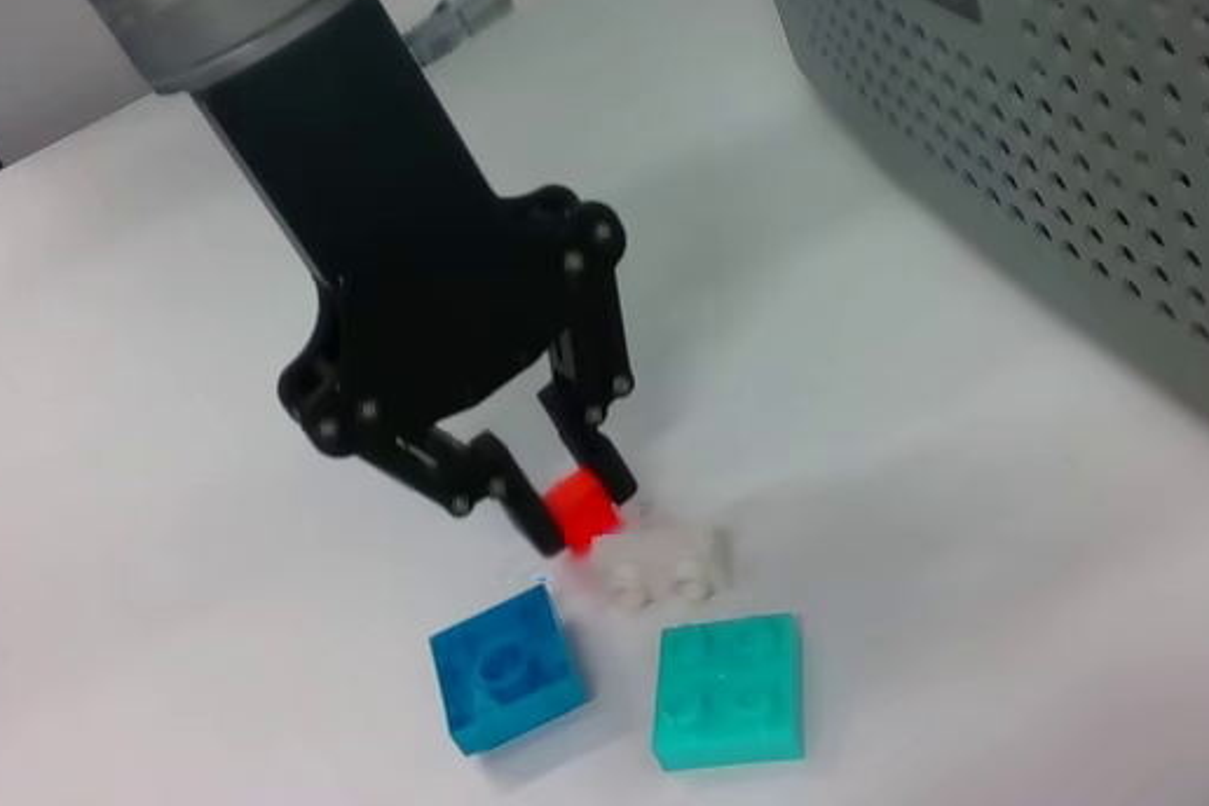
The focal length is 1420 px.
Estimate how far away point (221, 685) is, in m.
0.382
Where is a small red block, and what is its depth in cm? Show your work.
Pixel: (582, 511)
Edge pixels: (560, 478), (598, 538)
Span in the image = √((598 - 560)² + (538 - 478)²) = 71 px
Real span ≈ 1.8 cm
Depth = focal length · real span / span in the image = 1420 · 1.8 / 71 = 36.0 cm
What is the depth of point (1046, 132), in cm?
32.0
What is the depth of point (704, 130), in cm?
50.7
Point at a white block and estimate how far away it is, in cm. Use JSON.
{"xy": [664, 563], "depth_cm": 35.3}
